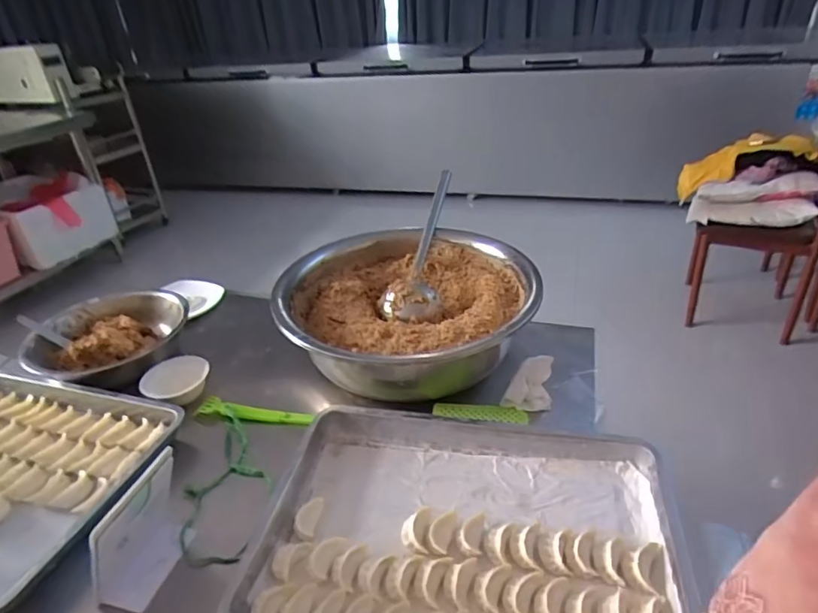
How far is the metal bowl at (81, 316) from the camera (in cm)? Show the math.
Edge pixels: (18, 351), (179, 332)
Physical size ≈ 32.0 cm
Size in pixels = sqrt((179 - 18)^2 + (351 - 332)^2) = 162 px
Focal length ≈ 510 px
Depth = focal length * physical size / size in pixels = 510 * 32.0 / 162 = 100.7 cm
